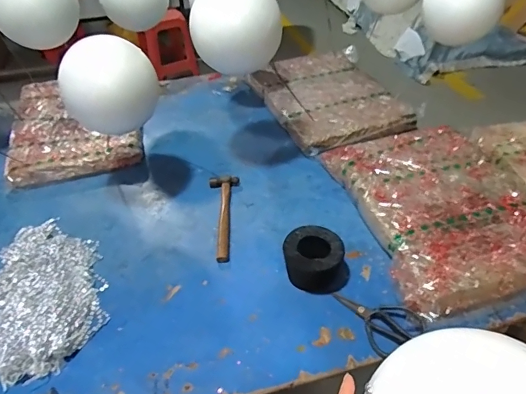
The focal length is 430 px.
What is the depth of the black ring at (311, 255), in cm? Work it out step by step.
Endpoints: (315, 225), (315, 294)
Physical span ≈ 13.5 cm
Span in pixels = 294 - 225 = 69 px
Distance from the camera = focal length · physical span / span in pixels = 430 · 13.5 / 69 = 84.1 cm
